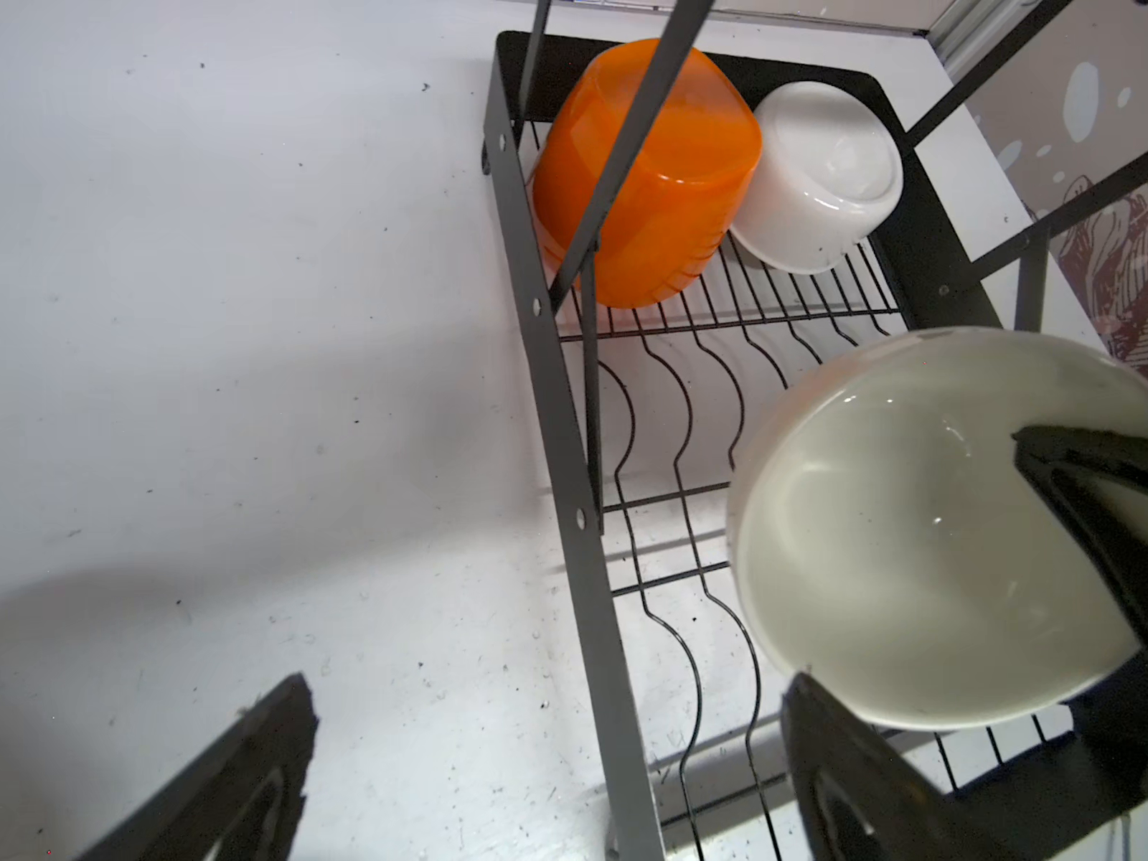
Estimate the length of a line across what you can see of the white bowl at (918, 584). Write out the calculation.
Physical size ≈ 11.3 cm
Edge pixels: (894, 726), (993, 329)
Size in the image = √((993 − 894)² + (726 − 329)²) = 409 px
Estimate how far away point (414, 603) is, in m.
0.230
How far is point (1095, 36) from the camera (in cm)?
45.2
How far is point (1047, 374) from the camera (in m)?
0.136
